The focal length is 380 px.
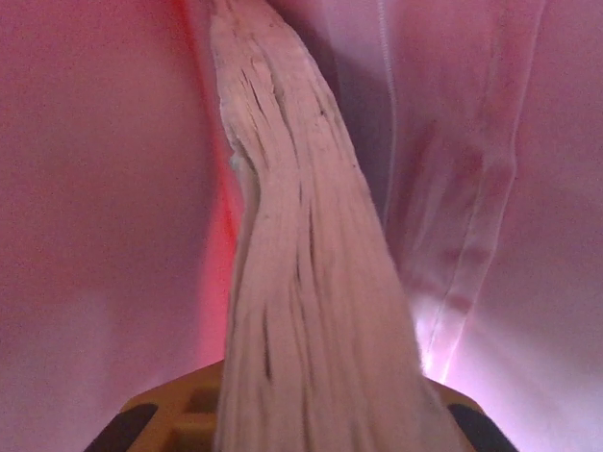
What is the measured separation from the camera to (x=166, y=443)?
2.25 inches

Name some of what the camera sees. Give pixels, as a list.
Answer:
- book [303,286]

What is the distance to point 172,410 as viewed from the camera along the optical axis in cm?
6.2

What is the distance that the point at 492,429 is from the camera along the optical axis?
0.187ft

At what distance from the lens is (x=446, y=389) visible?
0.224 feet

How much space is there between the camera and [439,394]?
0.066 metres
